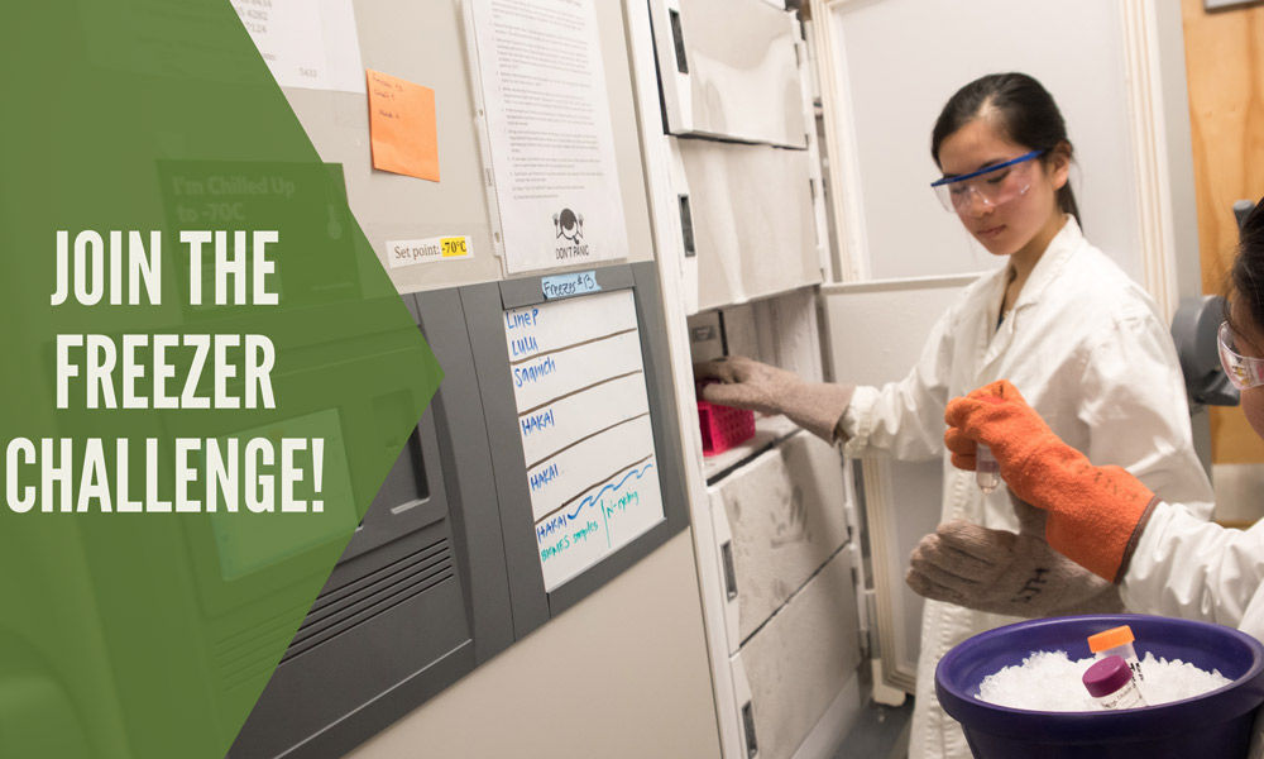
1. Depth to the orange insulated glove at (1053, 478), please.
A: 41 inches
B: 23 inches
A: 41 inches
2. Could you tell me how long the orange sticky note at (402, 127) is in the real world?
A: 4 inches
B: 2 inches
A: 4 inches
3. Between the orange sticky note at (402, 127) and the gray cryo glove at (1008, 572), which is at greater depth?
A: the orange sticky note
B: the gray cryo glove
B: the gray cryo glove
4. Estimate the distance from the camera to the safety glasses at (986, 185).
A: 27 inches
B: 95 inches
C: 50 inches
C: 50 inches
